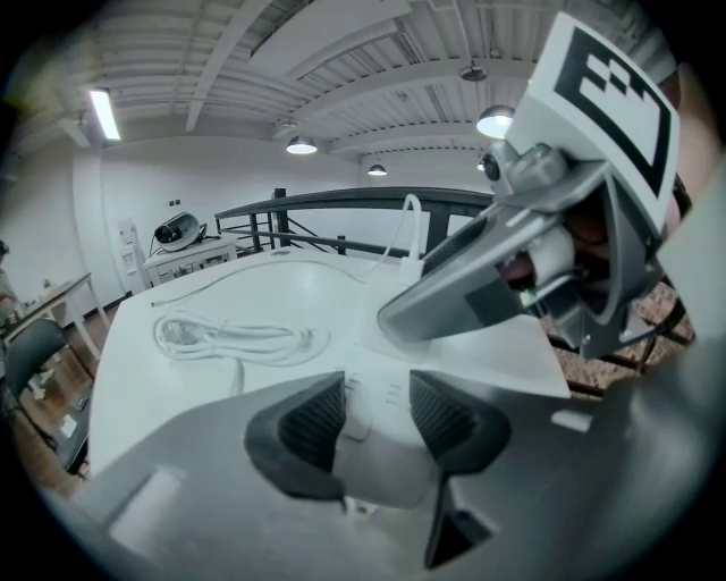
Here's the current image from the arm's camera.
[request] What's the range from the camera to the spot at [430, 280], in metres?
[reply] ~0.08 m
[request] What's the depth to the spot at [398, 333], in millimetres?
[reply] ~99 mm
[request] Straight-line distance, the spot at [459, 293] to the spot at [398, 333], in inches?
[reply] ~2 in
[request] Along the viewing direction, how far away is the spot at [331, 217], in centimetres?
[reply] ~422 cm
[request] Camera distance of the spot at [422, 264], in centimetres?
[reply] ~12 cm
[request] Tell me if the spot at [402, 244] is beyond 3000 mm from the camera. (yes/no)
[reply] Yes
